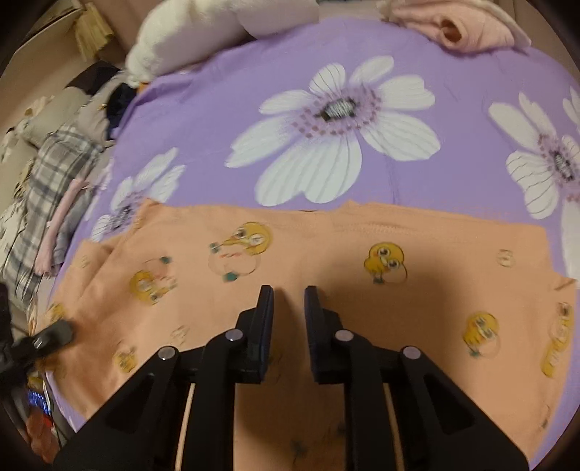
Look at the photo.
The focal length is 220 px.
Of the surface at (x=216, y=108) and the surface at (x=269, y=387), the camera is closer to the surface at (x=269, y=387).
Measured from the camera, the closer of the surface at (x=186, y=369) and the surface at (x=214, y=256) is the surface at (x=186, y=369).
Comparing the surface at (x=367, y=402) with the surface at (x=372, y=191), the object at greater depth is the surface at (x=372, y=191).
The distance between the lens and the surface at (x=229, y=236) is 0.159 m.
